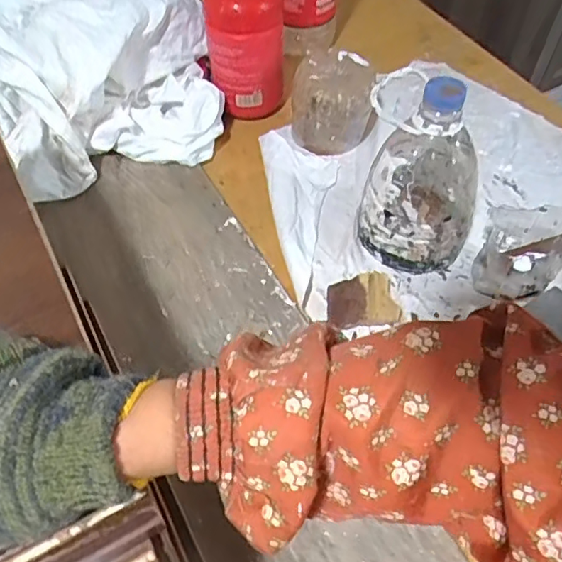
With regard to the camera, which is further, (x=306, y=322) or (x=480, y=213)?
(x=480, y=213)

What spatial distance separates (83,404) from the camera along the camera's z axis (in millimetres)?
235

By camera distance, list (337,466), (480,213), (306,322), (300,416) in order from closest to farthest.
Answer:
(300,416) < (337,466) < (306,322) < (480,213)

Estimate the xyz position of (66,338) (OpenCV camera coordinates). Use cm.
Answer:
(-12.0, 3.2, 30.5)

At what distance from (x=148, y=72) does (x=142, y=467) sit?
0.52 m

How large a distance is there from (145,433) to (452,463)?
0.13 metres

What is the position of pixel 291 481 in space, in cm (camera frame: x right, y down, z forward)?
(0.4, 8.1, 22.1)

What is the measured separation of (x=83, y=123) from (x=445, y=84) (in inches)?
14.26

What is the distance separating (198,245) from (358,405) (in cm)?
33.7

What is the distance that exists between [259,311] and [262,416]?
0.27 metres

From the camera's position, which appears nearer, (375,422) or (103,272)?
(375,422)

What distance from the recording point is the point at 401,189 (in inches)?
17.97

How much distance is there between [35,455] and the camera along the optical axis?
218 mm

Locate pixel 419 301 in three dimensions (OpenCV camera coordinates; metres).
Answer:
(0.127, 0.019, 0.503)

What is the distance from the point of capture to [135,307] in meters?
0.49

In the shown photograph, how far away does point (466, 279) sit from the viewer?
1.691 feet

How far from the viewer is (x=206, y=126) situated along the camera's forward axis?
1.991 ft

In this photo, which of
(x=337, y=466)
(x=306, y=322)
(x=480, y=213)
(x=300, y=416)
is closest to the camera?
(x=300, y=416)

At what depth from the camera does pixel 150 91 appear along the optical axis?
2.115 ft

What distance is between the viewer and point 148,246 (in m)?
0.54

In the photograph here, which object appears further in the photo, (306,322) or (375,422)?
(306,322)

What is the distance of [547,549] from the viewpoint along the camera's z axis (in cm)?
20.6

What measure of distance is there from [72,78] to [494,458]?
52.4cm
